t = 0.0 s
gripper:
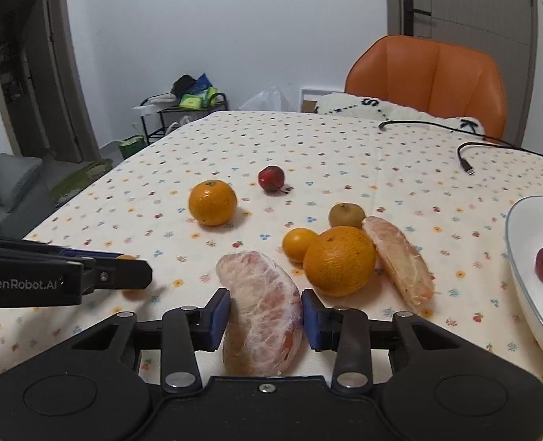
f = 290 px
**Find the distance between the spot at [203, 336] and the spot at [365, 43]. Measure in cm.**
170.0 cm

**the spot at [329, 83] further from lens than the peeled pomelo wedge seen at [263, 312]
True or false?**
true

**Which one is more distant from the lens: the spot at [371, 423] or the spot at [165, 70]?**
the spot at [165, 70]

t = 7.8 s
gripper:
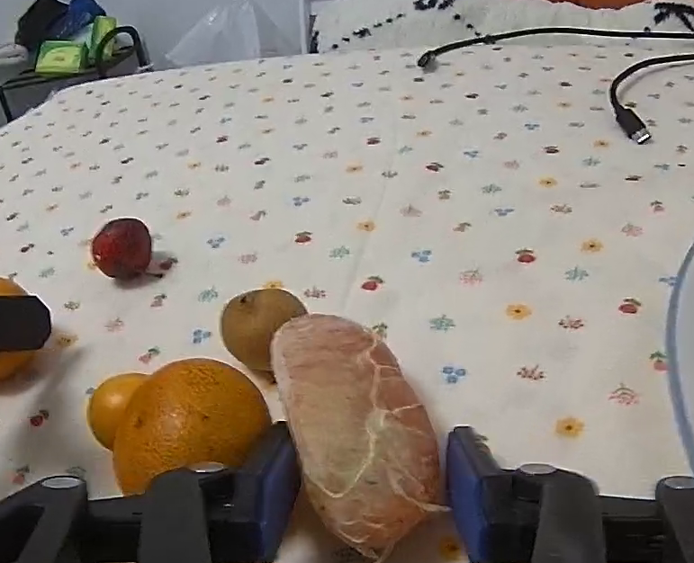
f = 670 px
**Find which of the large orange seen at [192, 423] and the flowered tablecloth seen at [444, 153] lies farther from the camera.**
the flowered tablecloth

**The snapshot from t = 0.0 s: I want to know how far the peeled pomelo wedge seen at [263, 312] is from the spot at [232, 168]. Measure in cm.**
22.8 cm

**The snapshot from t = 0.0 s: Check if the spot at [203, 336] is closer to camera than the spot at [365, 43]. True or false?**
true

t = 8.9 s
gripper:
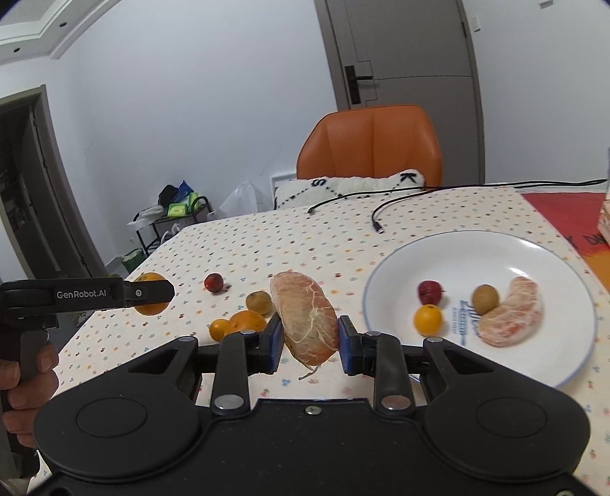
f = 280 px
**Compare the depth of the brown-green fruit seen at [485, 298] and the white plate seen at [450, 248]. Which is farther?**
the white plate

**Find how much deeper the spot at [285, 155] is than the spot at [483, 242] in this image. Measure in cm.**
146.9 cm

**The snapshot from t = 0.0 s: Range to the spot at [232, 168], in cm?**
32.8 cm

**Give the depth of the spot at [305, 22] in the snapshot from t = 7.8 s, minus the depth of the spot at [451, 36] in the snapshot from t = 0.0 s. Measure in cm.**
53.2 cm

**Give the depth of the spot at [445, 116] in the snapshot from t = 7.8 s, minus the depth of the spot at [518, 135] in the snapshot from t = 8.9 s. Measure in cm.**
-67.0 cm

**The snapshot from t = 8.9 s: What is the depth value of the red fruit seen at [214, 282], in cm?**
34.4 cm

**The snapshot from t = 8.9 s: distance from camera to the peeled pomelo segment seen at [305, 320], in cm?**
12.9 cm

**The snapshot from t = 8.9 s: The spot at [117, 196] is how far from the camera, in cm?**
205.2 cm

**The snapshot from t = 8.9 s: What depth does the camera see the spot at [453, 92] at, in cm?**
136.0 cm

